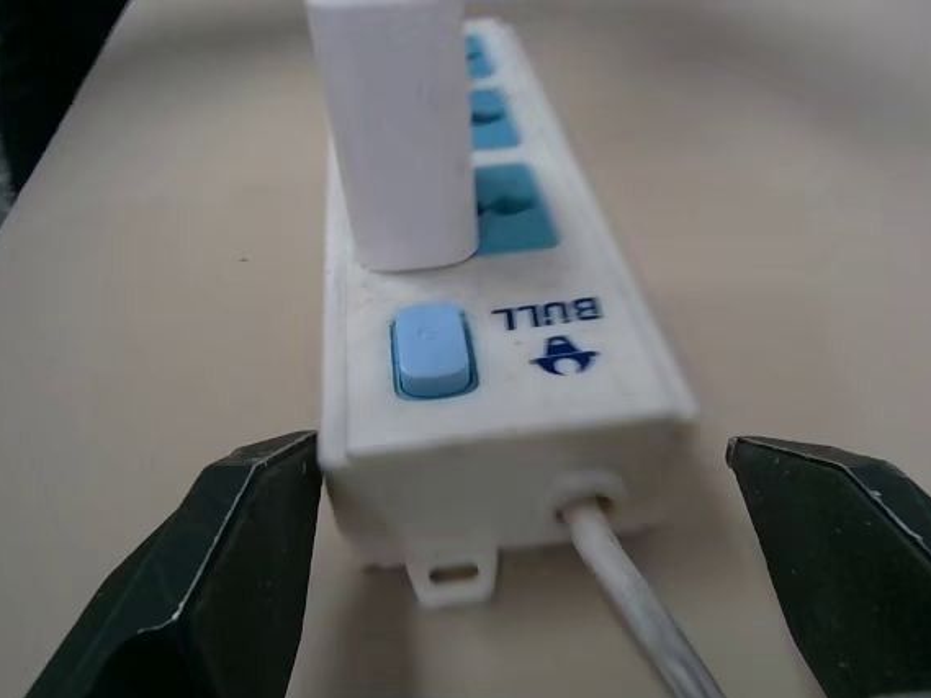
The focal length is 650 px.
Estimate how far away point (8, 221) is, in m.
0.18
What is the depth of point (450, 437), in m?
0.09
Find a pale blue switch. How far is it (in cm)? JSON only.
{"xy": [434, 366], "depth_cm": 9.3}
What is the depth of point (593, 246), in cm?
11.7
